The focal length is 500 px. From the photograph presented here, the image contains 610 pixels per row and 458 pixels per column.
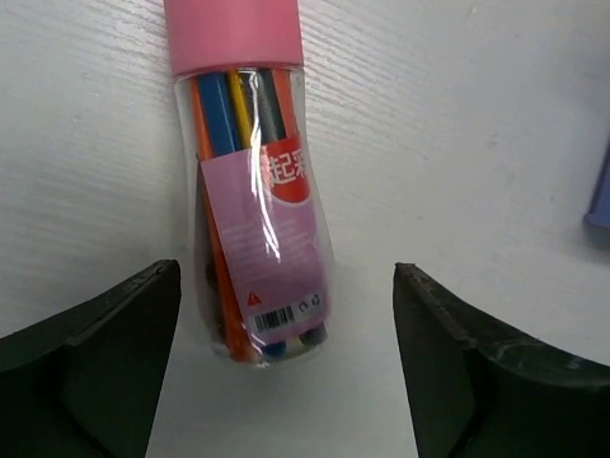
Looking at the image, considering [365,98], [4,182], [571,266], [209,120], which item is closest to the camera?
[209,120]

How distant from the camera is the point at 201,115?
5.93 inches

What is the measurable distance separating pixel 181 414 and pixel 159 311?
90 millimetres

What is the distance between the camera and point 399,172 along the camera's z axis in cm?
20.4

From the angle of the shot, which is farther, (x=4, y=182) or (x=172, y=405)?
(x=172, y=405)

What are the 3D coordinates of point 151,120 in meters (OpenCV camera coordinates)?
(-0.055, -0.039, 0.177)

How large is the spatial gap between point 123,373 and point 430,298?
6.8 cm

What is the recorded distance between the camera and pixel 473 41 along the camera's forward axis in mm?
201

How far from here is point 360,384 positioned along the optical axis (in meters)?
0.219

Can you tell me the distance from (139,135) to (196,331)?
7.8 cm

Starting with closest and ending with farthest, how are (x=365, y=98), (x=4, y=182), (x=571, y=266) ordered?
(x=4, y=182)
(x=365, y=98)
(x=571, y=266)

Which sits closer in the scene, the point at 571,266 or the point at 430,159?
the point at 430,159

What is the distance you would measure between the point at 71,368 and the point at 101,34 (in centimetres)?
12.8

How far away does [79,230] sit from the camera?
17.9 centimetres

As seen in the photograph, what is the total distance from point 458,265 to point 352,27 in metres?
0.109

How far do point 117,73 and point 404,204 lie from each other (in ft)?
0.396

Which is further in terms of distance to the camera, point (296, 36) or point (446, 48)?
point (446, 48)

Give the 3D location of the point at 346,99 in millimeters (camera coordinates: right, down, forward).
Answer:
(16, -50, 193)

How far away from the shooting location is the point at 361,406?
0.221 meters

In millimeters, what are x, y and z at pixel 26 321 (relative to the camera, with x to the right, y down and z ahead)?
(-102, 34, 181)

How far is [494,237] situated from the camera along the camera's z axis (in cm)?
22.0

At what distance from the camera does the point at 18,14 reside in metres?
0.161

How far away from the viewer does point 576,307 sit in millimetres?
239
